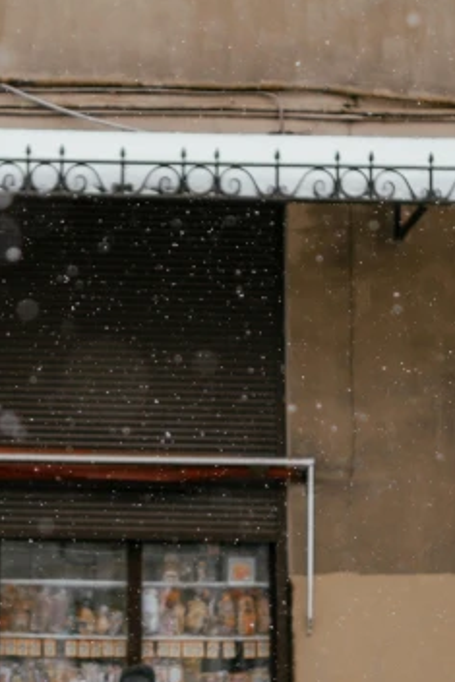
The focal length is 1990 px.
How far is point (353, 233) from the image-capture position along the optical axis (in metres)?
12.5

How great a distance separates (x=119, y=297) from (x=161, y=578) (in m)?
1.75

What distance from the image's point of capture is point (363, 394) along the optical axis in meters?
12.3

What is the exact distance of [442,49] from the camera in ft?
41.7

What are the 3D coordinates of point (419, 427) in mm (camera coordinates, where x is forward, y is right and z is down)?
(12356, 1181, 532)

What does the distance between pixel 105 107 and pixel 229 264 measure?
1.23 m

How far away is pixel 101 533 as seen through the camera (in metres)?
12.1

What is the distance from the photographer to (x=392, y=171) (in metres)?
11.4

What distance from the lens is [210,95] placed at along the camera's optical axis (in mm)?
12471

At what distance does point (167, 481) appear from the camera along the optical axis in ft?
39.7

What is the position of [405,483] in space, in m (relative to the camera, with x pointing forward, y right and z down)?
(12.31, 1.10, 0.88)

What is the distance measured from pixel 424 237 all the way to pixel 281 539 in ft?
6.86

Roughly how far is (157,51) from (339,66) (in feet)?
3.75

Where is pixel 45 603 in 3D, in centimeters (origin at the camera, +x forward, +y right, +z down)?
(1212, -111, 161)

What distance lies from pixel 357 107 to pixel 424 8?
0.79m

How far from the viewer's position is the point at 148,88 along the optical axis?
12.4 metres

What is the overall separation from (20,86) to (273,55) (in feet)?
5.24

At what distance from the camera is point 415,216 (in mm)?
12255
